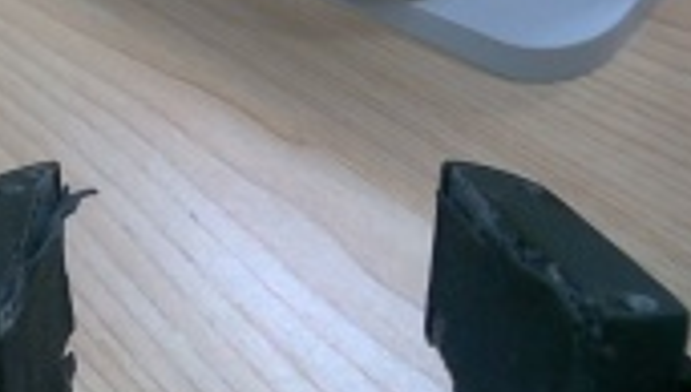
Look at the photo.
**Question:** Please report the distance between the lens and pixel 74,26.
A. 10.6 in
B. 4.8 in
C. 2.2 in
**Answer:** A

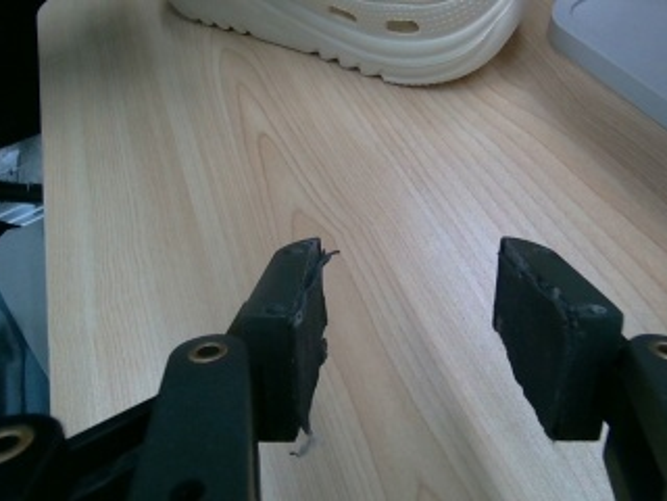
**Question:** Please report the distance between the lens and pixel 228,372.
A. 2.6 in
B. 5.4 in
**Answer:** A

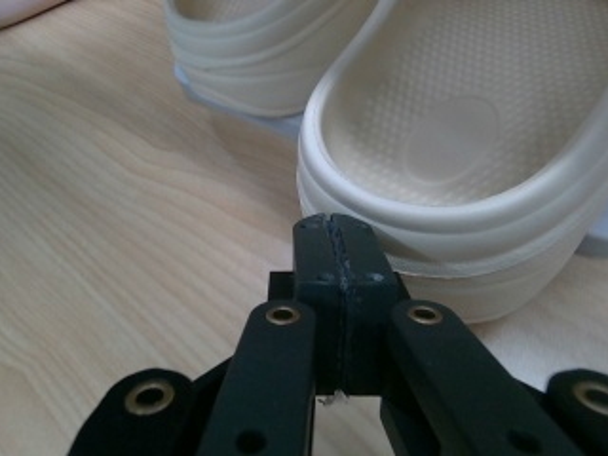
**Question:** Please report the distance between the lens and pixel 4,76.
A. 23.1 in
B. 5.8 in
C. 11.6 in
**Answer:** C

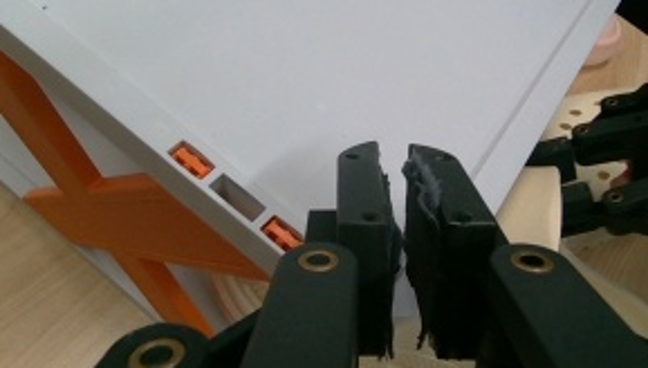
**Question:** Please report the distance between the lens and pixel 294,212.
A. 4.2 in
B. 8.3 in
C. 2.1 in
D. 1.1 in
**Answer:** A

